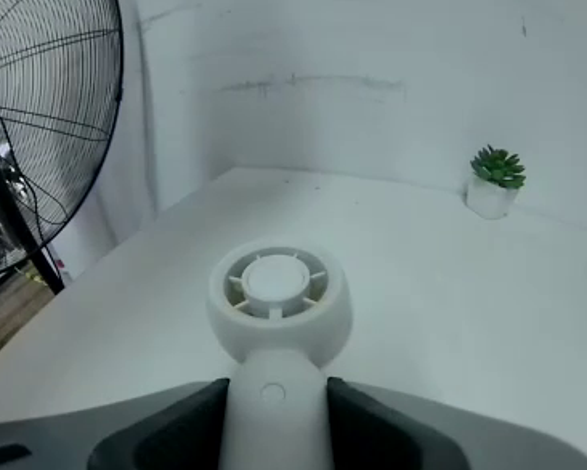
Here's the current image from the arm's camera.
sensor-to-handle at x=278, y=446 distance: 2.5 inches
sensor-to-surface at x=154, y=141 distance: 17.2 inches
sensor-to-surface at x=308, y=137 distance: 14.2 inches
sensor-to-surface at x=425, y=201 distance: 11.9 inches
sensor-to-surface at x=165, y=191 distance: 19.2 inches
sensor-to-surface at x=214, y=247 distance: 8.2 inches
